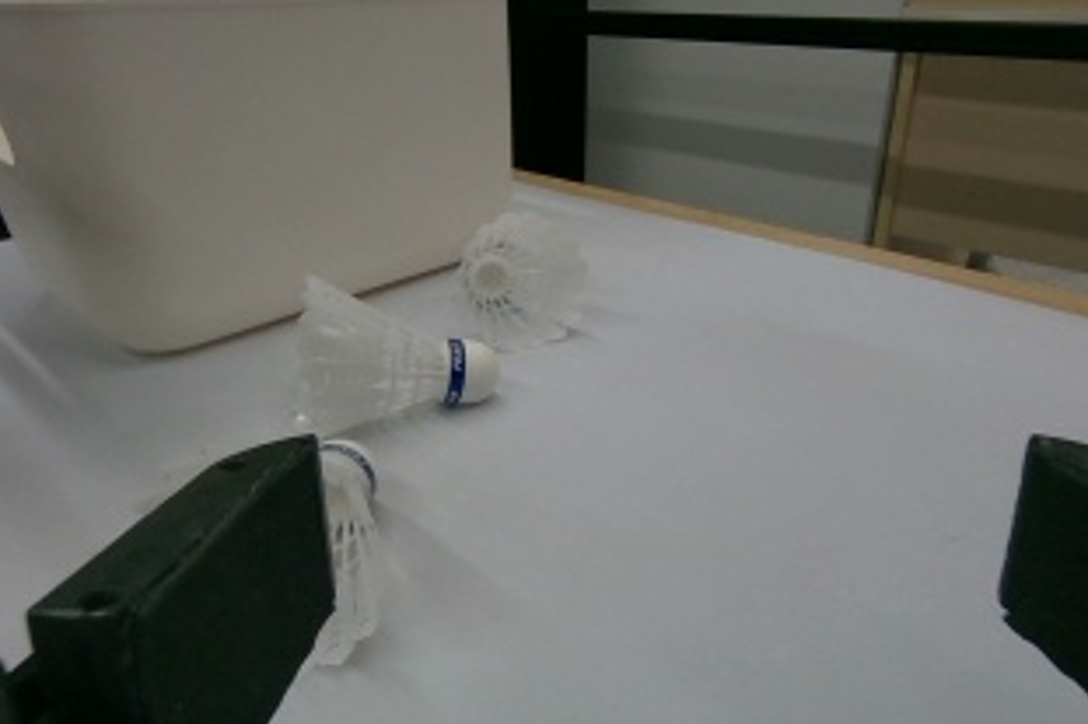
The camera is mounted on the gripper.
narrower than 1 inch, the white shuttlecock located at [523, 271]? nope
